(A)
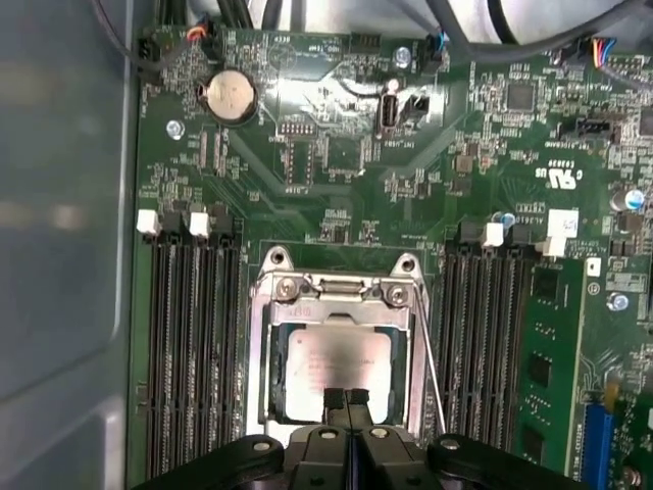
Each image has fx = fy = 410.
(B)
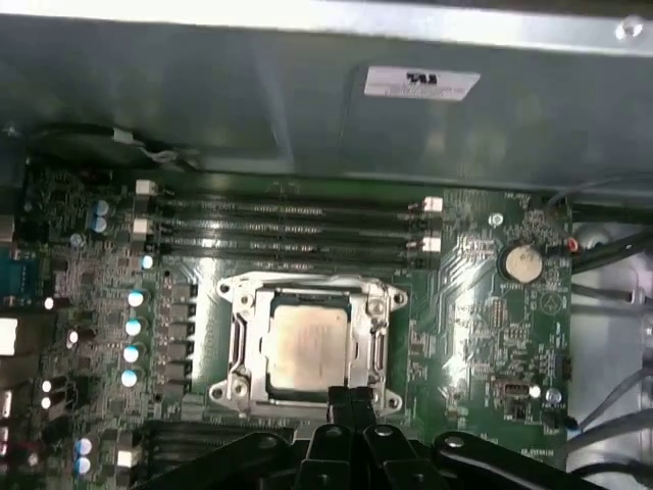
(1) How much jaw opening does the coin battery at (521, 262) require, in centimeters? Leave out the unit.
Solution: 2.4
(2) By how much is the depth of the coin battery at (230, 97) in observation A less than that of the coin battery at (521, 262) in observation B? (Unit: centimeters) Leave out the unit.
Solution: 5.1
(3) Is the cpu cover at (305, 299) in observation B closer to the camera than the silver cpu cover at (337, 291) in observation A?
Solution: nope
